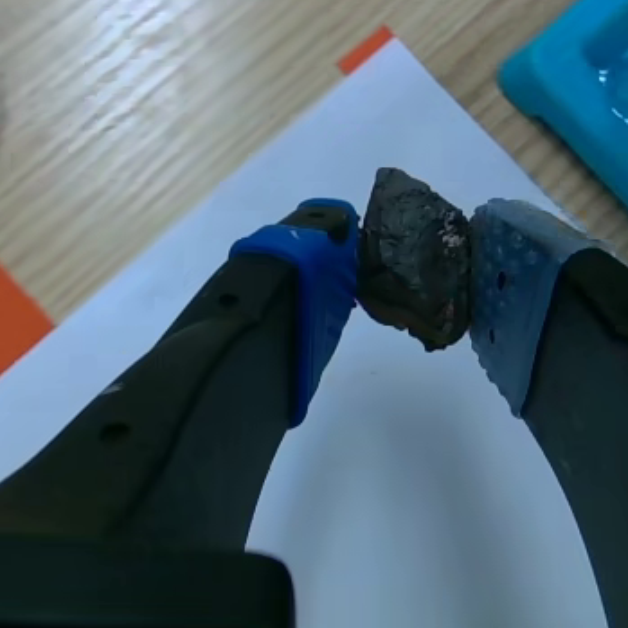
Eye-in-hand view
| true width of the dark lumpy mineral | 22 mm |
| length estimate for the dark lumpy mineral | 32 mm |
| the white paper seen at column 412, row 508 distance from the dark lumpy mineral seen at column 418, row 236 | 70 mm |
